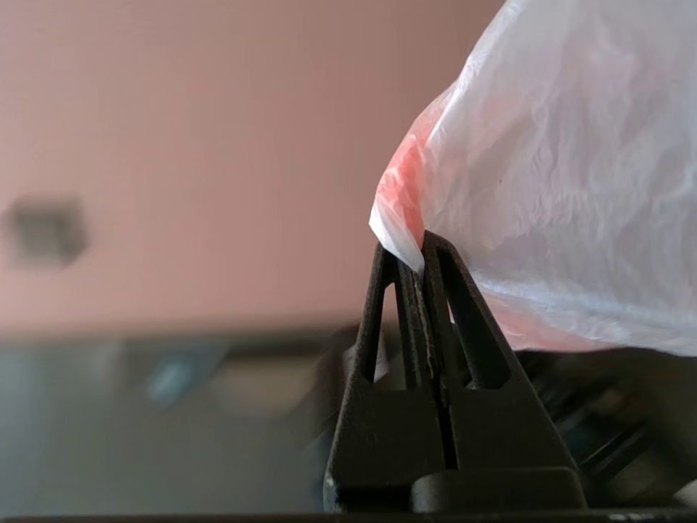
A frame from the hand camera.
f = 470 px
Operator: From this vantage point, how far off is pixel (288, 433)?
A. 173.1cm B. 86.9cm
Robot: B. 86.9cm
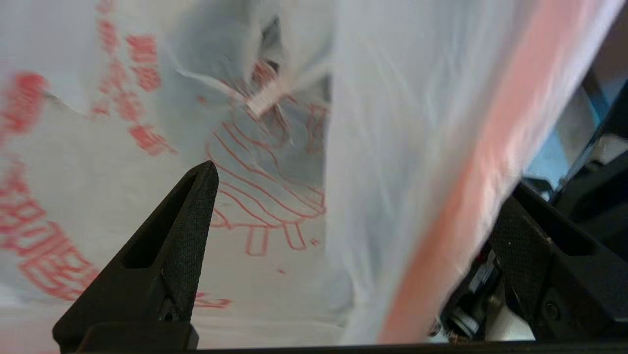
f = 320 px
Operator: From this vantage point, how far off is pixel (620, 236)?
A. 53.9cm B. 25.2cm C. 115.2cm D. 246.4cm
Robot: B. 25.2cm
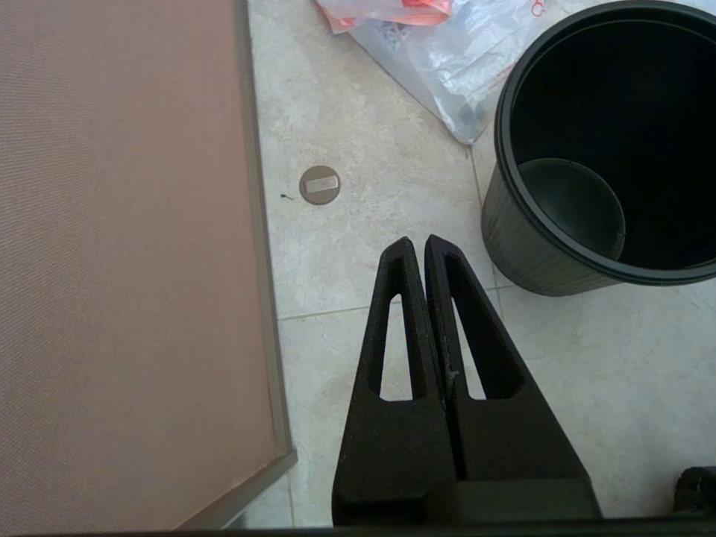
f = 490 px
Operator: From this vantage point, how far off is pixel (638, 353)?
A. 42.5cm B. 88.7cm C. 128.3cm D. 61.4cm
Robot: D. 61.4cm
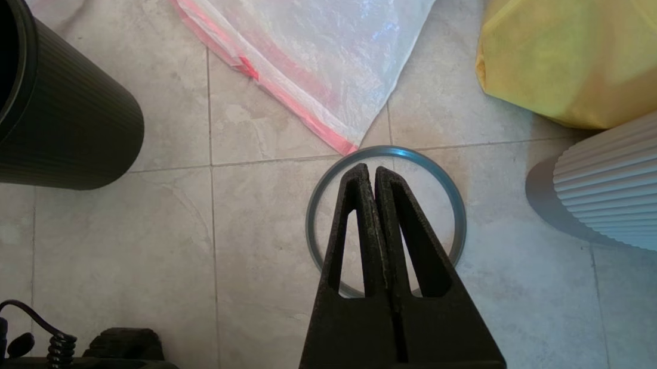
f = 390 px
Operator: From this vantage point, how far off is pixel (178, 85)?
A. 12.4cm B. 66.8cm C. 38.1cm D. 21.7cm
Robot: B. 66.8cm
